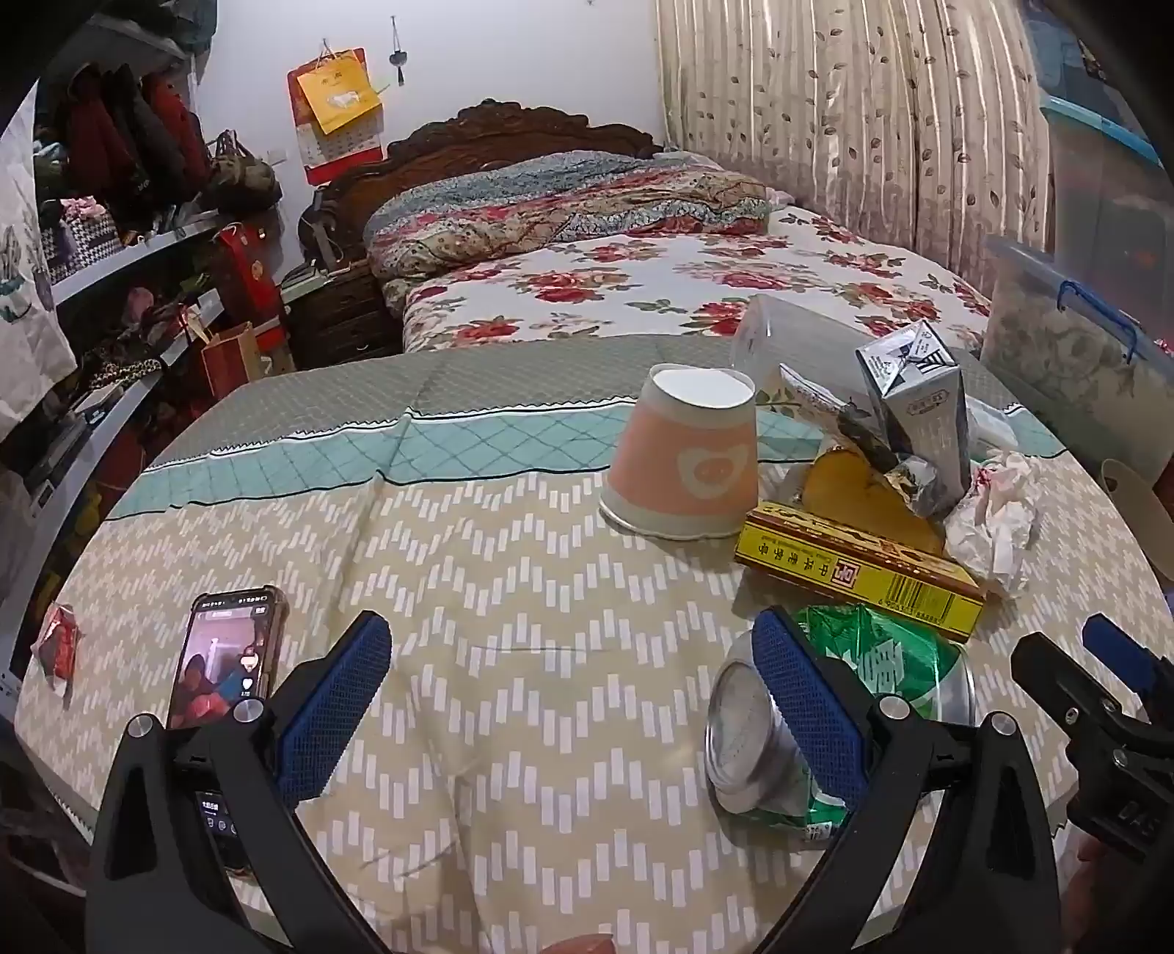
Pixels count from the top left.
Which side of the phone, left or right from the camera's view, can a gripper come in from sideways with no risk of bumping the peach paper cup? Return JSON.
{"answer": "left"}
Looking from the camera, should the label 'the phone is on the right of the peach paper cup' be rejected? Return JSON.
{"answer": "yes"}
